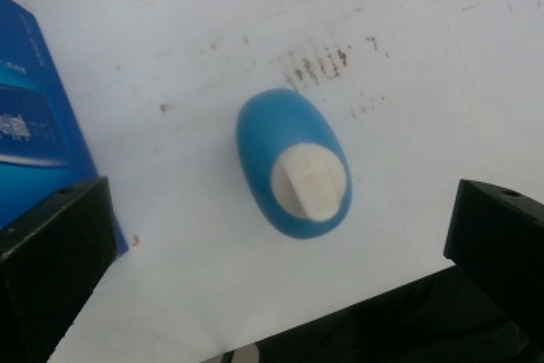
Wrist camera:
From this photo, how wide is the blue bottle near (295, 168)? 4.9 centimeters.
how long the blue bottle near (295, 168) is? 8.2 centimeters.
What's nearer the camera in this picture, the box or the blue bottle near (295, 168)? The blue bottle.
